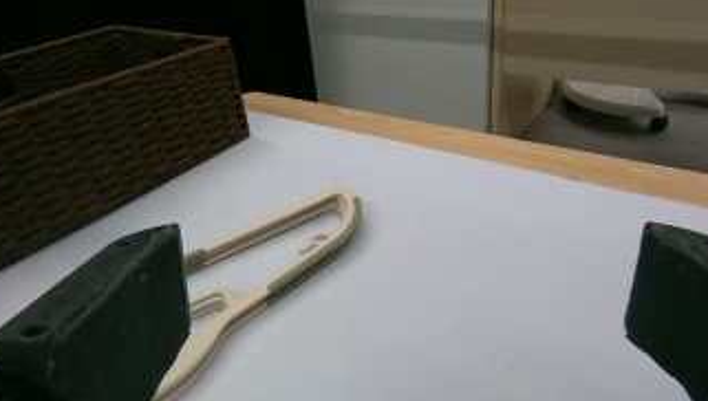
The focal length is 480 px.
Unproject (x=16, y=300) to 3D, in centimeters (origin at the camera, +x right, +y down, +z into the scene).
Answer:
(-26.7, 8.0, 38.1)

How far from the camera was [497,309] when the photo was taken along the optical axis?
312 mm

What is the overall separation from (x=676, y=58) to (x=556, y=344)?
1277 mm

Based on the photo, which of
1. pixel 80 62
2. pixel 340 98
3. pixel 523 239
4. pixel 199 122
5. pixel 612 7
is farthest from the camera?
pixel 340 98

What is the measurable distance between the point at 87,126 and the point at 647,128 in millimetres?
1874

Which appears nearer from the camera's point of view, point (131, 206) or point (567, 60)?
point (131, 206)

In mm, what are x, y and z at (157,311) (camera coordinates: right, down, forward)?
(-33, 19, 81)

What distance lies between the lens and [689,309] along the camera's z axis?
0.078m

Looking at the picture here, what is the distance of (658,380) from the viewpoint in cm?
25.4

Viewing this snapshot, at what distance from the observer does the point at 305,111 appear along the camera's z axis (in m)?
0.685

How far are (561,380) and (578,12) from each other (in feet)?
4.346

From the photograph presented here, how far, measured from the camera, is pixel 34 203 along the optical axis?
42.3 centimetres

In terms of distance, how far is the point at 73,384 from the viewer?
0.061 m

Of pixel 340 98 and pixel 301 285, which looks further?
pixel 340 98

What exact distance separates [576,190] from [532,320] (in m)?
0.165

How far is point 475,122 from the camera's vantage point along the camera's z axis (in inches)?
64.32

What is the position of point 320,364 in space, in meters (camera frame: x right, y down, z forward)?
(-0.020, 0.101, 0.293)

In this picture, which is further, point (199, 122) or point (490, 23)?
point (490, 23)

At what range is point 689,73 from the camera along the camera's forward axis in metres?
1.230

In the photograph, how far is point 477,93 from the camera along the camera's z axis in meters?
1.573

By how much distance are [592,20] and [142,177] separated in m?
1.279

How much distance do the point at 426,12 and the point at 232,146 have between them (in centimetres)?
114.9

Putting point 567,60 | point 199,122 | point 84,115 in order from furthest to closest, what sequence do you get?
point 567,60
point 199,122
point 84,115
